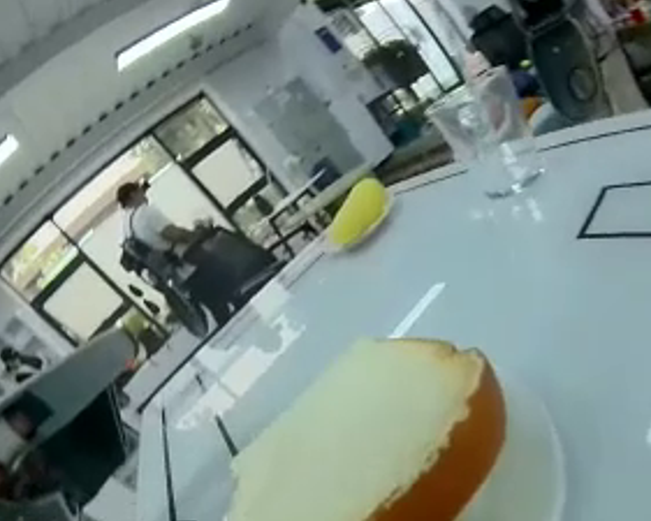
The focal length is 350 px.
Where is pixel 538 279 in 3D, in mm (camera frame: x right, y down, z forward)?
(129, 6, 198)

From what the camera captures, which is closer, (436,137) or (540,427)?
(540,427)

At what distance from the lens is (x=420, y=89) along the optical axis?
18.443 ft

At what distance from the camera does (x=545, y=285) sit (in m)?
0.190

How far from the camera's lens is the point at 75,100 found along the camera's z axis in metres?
2.956

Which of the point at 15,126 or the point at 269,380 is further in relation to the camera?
the point at 15,126

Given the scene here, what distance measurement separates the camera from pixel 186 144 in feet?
14.195

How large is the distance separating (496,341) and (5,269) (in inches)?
191.02

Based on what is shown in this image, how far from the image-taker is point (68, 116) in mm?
3070

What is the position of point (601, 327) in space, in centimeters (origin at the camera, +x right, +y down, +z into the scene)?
(13.0, 2.4, 14.1)

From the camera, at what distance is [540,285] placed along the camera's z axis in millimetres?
192

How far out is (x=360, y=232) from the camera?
0.455 m

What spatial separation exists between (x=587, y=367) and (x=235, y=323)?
0.536 meters

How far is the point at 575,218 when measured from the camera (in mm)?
225

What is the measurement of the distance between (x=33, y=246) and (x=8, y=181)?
85.4 centimetres

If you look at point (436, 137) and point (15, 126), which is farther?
point (436, 137)

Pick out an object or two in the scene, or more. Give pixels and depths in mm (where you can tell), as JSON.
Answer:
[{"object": "bread", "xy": [362, 468]}, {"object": "plate", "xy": [536, 468], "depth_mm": 98}]

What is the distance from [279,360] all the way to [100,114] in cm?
445.2
